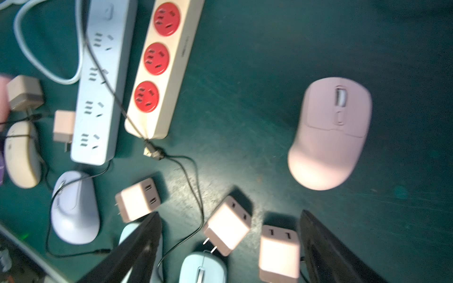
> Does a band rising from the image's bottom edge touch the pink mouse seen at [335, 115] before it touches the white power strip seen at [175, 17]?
yes
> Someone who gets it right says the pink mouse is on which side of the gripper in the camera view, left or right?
right
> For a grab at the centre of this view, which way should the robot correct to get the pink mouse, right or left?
right
